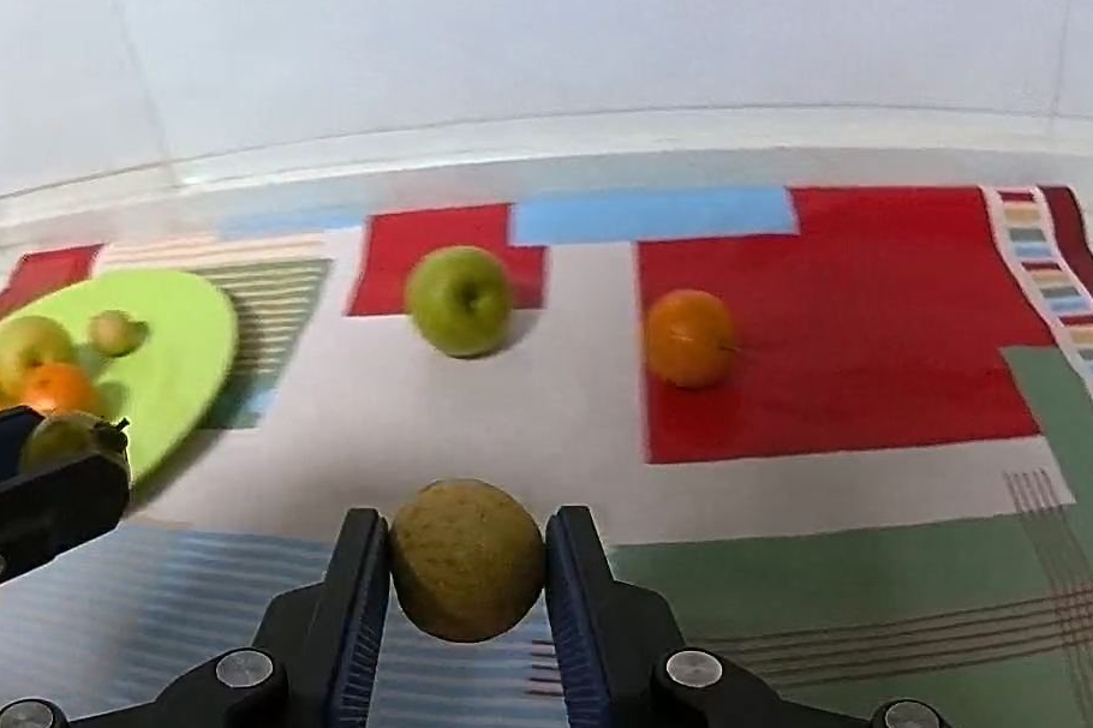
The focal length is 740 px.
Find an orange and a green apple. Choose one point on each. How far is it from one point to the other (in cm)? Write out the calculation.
Orange: at (685, 334), depth: about 29.0 cm
Green apple: at (458, 302), depth: about 32.6 cm
Difference across the image: about 9.3 cm
Depth difference = 32.6 - 29.0 = 3.6 cm
Total distance = sqrt(difference across the image^2 + depth difference^2) = sqrt(9.3^2 + 3.6^2) = 10.0 cm
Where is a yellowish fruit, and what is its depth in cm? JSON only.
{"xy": [471, 567], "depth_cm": 10.9}
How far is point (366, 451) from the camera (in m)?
0.307
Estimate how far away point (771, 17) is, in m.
0.360
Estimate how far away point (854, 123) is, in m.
0.383
